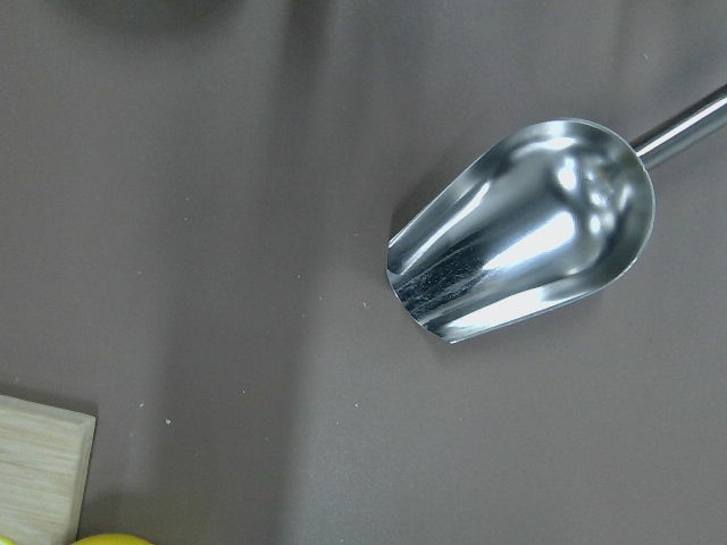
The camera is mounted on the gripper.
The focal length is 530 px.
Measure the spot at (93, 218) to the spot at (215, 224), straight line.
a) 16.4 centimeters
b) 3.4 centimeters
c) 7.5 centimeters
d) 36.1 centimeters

c) 7.5 centimeters

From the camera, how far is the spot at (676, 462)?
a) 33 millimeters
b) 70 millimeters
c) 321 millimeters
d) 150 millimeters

c) 321 millimeters

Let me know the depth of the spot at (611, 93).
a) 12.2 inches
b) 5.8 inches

a) 12.2 inches

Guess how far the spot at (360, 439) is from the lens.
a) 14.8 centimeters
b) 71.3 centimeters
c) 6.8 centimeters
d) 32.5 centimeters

d) 32.5 centimeters

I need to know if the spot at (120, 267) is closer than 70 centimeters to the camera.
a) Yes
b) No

a) Yes

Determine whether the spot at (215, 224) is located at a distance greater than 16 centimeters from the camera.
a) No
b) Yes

b) Yes

